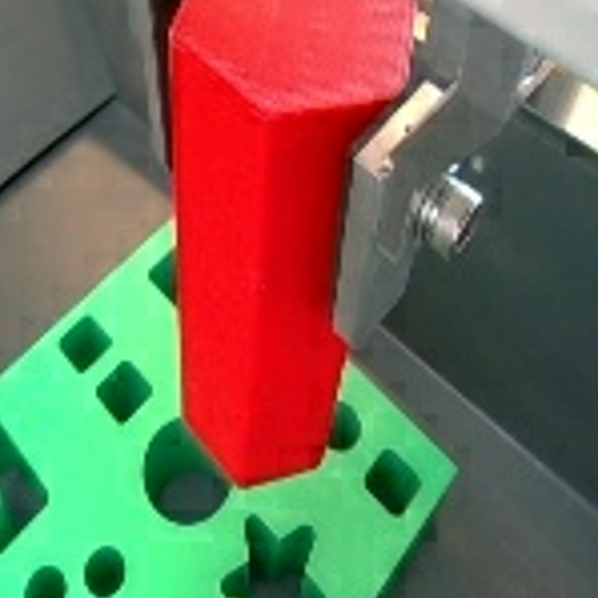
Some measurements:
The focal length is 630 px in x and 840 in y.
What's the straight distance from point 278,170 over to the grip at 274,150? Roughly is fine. 4 millimeters
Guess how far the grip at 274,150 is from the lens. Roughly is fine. 120 millimeters
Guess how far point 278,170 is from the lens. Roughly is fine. 122 millimeters
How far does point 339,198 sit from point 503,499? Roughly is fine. 334 millimeters
